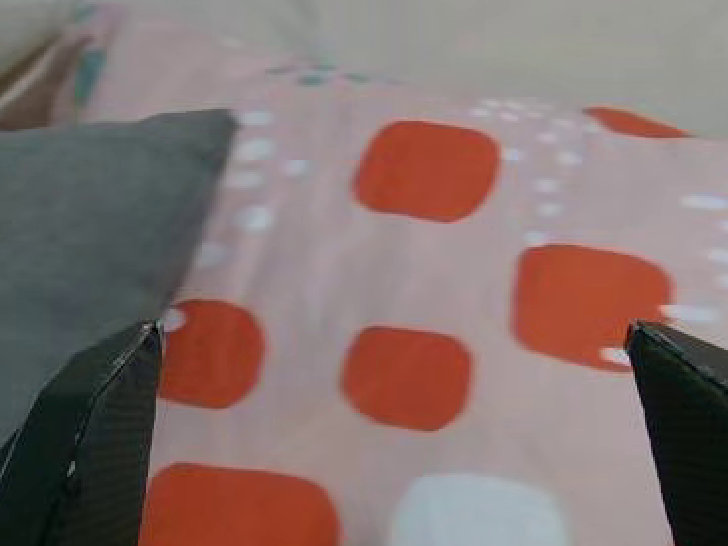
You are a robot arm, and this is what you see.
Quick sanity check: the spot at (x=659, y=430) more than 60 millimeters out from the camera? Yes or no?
Yes.
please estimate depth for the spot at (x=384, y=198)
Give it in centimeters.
34.2 centimeters.
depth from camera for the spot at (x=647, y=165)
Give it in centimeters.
35.0 centimeters.
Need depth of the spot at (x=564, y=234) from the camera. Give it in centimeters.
32.5 centimeters.
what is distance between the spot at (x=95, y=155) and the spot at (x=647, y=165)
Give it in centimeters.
22.8 centimeters.
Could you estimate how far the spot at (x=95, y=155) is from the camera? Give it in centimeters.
28.3 centimeters.
